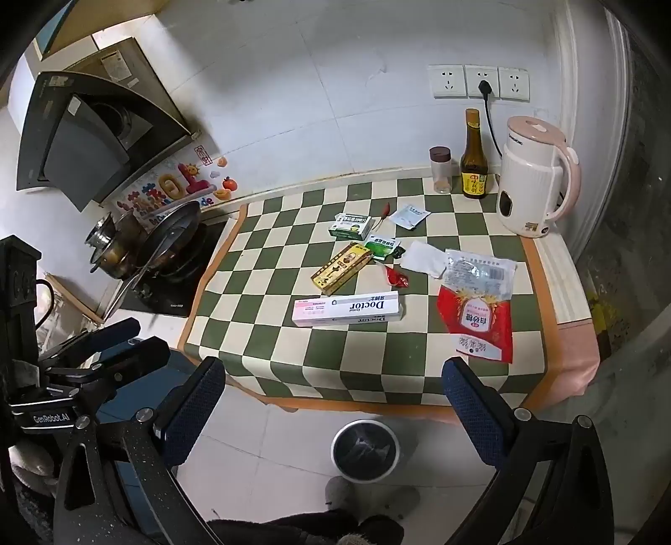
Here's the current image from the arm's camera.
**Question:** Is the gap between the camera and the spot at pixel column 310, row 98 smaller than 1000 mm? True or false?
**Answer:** True

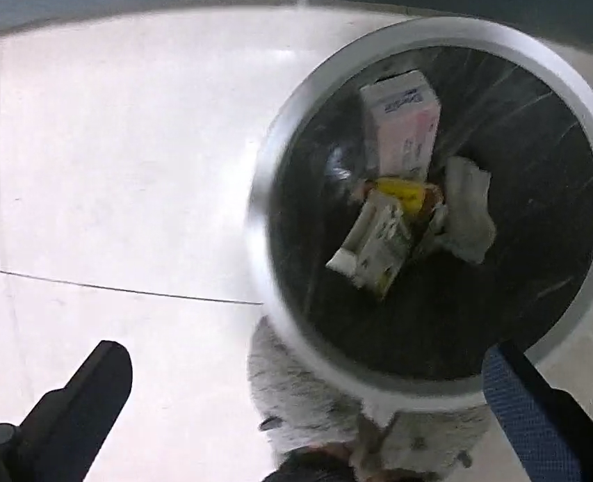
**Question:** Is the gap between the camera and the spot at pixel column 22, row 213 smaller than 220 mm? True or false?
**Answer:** False

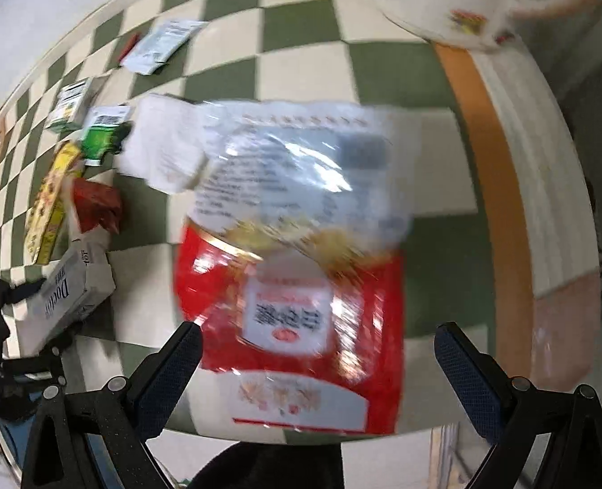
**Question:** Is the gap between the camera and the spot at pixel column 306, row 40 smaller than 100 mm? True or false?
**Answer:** False

